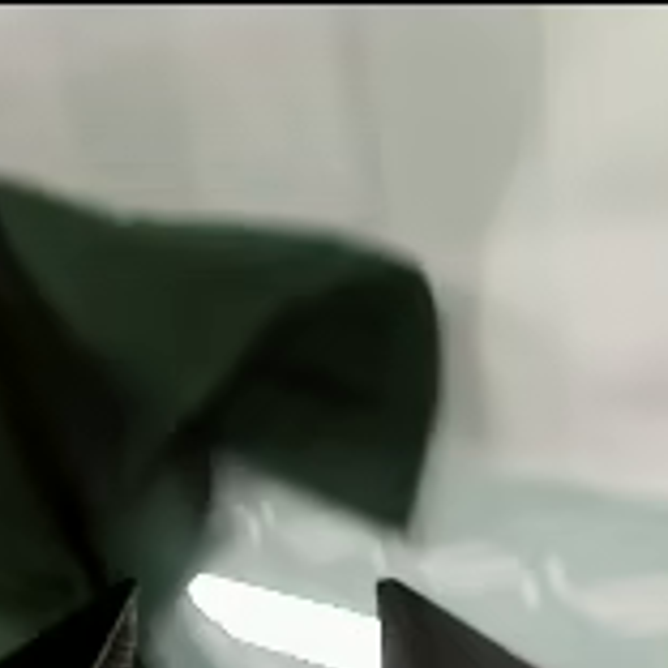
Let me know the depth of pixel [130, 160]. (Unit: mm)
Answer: Approximately 230mm.
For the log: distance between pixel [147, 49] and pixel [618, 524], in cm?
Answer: Roughly 14cm in a straight line.
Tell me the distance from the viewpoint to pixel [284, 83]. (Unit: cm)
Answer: Estimated at 19cm.
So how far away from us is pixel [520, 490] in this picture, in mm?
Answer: Pixel [520, 490] sits about 189mm away.
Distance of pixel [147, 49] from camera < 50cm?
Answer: Yes.
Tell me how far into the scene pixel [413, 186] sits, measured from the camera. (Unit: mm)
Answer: 182mm from the camera.
